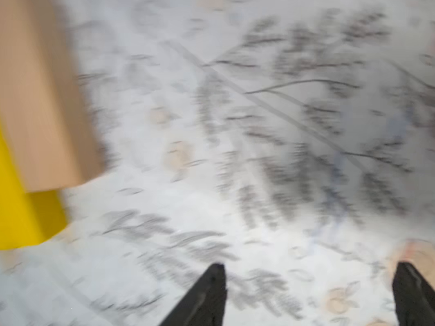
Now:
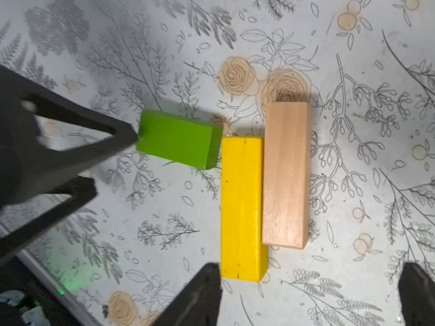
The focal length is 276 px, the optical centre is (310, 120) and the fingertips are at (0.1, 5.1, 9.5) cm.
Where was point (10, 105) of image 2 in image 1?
out of view
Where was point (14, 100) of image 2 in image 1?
out of view
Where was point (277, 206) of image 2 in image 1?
[24, 132]
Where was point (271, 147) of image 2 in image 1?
out of view
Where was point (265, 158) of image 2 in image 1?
out of view
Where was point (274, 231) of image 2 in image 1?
[32, 169]
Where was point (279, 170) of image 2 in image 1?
[6, 76]
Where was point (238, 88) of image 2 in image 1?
out of view
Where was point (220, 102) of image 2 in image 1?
out of view
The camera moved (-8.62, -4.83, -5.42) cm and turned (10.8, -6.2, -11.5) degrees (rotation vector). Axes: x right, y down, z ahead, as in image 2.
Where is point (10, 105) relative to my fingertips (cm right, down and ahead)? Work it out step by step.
Match in image 1: out of view, so can't triangulate
Estimated depth ≈ 12.8 cm
Right of the camera = (x - centre x) * depth / focal length = (10 - 310) * 12.8 / 276 = -13.9 cm
Down from the camera = (y - centre y) * depth / focal length = (105 - 120) * 12.8 / 276 = -0.7 cm
From the fingertips = (right, down, depth) - fingertips = (-13.9, -0.7, 12.8) - (0.1, 5.1, 9.5) = (-14.0, -5.8, 3.3) cm
Would the fingertips close on that exact spot? no
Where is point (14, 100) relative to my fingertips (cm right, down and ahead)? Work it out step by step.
Match in image 1: out of view, so can't triangulate
Estimated depth ≈ 13.1 cm
Right of the camera = (x - centre x) * depth / focal length = (14 - 310) * 13.1 / 276 = -14.0 cm
Down from the camera = (y - centre y) * depth / focal length = (100 - 120) * 13.1 / 276 = -0.9 cm
From the fingertips = (right, down, depth) - fingertips = (-14.0, -0.9, 13.1) - (0.1, 5.1, 9.5) = (-14.1, -6.0, 3.6) cm
Would the fingertips close on that exact spot? no
